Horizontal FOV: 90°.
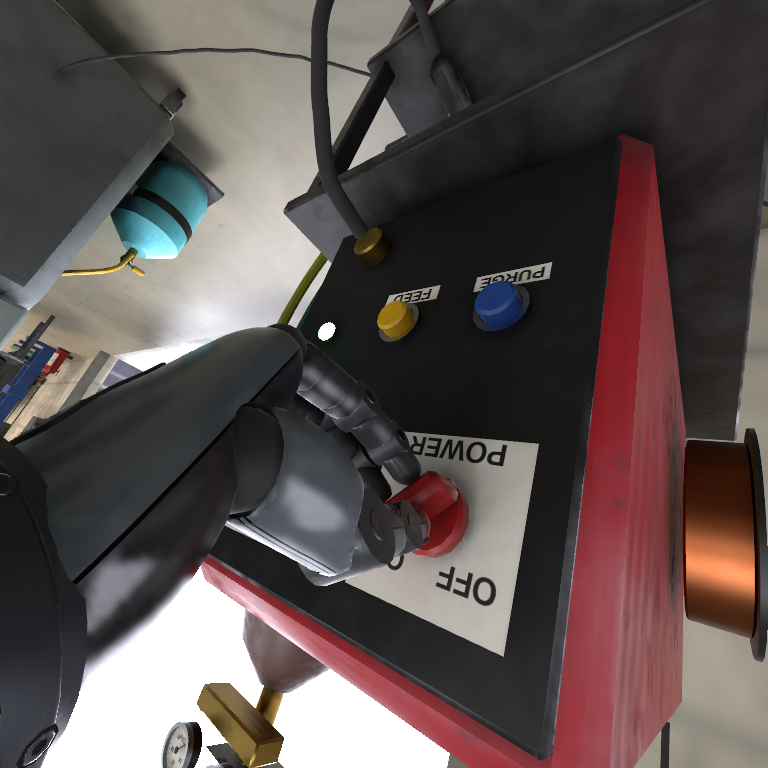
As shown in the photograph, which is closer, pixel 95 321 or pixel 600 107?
pixel 600 107

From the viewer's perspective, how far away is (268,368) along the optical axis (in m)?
0.10

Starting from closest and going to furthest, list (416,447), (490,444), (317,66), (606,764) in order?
1. (606,764)
2. (490,444)
3. (416,447)
4. (317,66)

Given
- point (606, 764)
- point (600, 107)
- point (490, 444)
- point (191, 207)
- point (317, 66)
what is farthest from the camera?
point (191, 207)

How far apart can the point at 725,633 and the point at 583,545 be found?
2.987ft

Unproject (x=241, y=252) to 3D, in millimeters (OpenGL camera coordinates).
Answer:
(-728, 672, -1952)

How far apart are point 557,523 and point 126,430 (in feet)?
0.53

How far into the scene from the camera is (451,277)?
0.28 m

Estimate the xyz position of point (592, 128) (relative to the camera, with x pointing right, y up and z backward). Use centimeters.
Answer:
(15.1, 18.5, -27.7)

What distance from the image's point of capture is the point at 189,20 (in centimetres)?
104.0

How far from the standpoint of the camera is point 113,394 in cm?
7.4

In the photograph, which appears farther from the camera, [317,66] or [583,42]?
[583,42]

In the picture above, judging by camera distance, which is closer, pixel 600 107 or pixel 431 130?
pixel 600 107

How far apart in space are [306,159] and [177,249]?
1.850ft

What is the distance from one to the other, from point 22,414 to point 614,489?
361.84 inches

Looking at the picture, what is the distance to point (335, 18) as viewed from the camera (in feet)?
3.06

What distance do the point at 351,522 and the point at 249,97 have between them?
1.48 metres

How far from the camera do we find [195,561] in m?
0.07

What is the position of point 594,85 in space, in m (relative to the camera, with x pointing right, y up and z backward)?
(0.140, 0.198, -0.254)

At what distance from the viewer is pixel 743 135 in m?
0.25

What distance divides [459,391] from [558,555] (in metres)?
0.10

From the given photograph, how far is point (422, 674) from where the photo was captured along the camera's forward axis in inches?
6.50

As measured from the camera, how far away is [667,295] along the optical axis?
1.129ft
